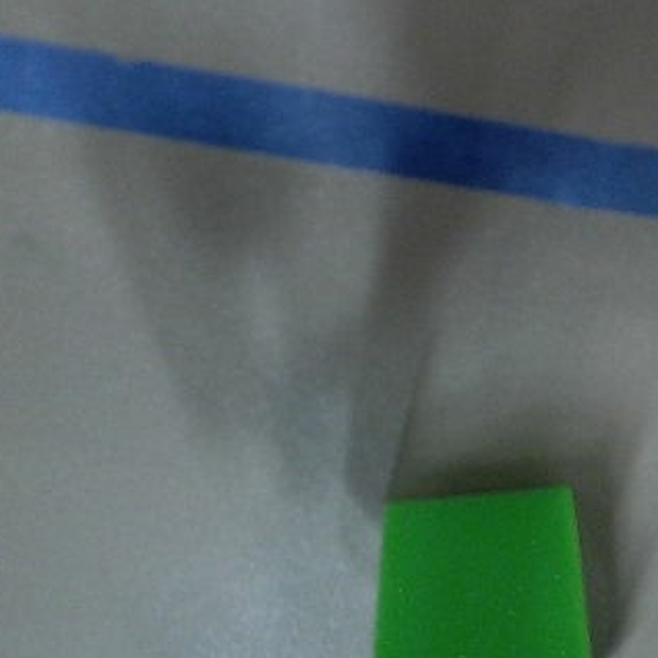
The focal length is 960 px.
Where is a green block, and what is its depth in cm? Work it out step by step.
Location: (483, 650)
Edges: (378, 645), (586, 629)
Size in the image = sqrt((586 - 378)**2 + (645 - 629)**2) = 209 px
Physical size ~ 3.0 cm
Depth = focal length * physical size / size in the image = 960 * 3.0 / 209 = 13.8 cm
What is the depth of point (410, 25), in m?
0.10
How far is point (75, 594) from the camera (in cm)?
17.7
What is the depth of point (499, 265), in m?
0.13
